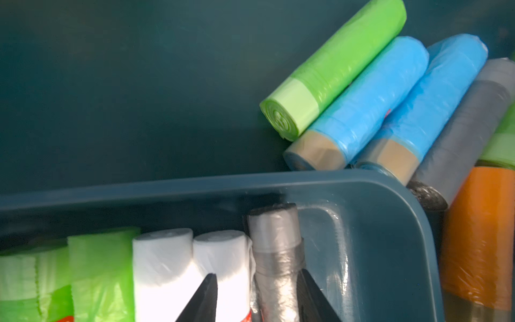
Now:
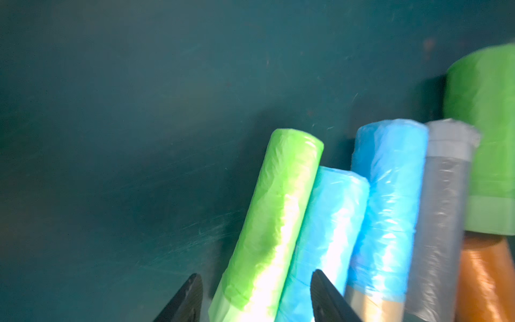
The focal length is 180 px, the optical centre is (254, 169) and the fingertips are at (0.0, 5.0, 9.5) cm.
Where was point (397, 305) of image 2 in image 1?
[414, 158]
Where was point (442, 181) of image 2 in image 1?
[492, 102]
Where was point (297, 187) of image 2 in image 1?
[374, 41]
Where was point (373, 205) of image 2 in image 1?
[423, 84]
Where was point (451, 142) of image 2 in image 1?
[506, 75]
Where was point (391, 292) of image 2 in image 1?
[413, 147]
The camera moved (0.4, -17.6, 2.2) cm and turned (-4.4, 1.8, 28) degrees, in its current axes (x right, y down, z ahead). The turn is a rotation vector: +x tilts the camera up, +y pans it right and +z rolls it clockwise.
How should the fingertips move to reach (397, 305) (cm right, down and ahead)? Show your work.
Match in image 1: (414, 158)
Lens distortion: small
Without the rotation = (414, 158) rotated by (4.4, -1.8, -28) degrees = (381, 72)
Parallax in y = 72 - 305 = -233 px
Pixels from centre = 72 - 169 = -97 px
Depth = (focal length · move down - pixels from centre · move ahead) / parallax = (180 · (-17.6) - (-97) · 2.2) / (-233) = (-3168 - (-213.4)) / (-233) = -2954.6 / (-233) = 12.7 cm
Right of the camera ≈ 10.1 cm
Down from the camera ≈ 9.0 cm
Offset = (right, down, depth) - fingertips = (10.1, 9.0, 12.7) - (0.0, 5.0, 9.5) = (10.1, 4.0, 3.2) cm
Between the fingers? no
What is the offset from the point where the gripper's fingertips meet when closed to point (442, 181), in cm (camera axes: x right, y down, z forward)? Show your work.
Match in image 1: (492, 102)
Lens distortion: small
Without the rotation = (492, 102) rotated by (4.4, -1.8, -28) degrees = (427, -17)
Parallax in y = -17 - 181 = -198 px
Pixels from centre = -17 - 169 = -186 px
Depth = (focal length · move down - pixels from centre · move ahead) / parallax = (180 · (-17.6) - (-186) · 2.2) / (-198) = (-3168 - (-409.2)) / (-198) = -2758.8 / (-198) = 13.9 cm
Right of the camera ≈ 14.6 cm
Down from the camera ≈ 0.8 cm
Offset = (right, down, depth) - fingertips = (14.6, 0.8, 13.9) - (0.0, 5.0, 9.5) = (14.6, -4.2, 4.4) cm
Between the fingers? no
